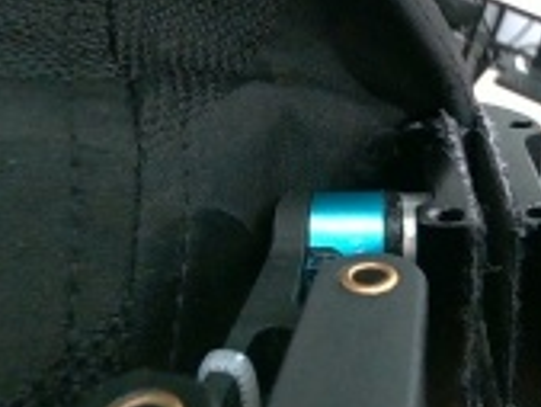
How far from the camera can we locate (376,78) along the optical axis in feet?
0.321

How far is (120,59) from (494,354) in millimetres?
58

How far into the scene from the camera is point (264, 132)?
94 millimetres

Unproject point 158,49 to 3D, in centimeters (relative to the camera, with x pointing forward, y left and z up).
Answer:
(8.7, 1.3, 1.9)

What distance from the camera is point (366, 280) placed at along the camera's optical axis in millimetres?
71

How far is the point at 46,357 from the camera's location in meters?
0.086

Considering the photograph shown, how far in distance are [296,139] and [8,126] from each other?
0.035 meters

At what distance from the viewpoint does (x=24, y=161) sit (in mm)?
83

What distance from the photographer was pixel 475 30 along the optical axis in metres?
3.156

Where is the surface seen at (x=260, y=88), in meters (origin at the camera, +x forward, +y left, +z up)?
(0.093, 0.001, 0.015)

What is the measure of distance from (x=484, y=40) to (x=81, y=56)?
337.4cm

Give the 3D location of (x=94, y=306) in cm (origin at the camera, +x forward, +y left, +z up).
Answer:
(8.7, 2.0, -1.2)

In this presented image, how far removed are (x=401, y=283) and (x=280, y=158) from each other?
34 millimetres

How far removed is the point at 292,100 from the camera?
0.096 meters

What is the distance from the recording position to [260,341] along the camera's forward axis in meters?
0.073

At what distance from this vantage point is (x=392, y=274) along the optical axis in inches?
2.68

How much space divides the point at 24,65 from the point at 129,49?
12mm
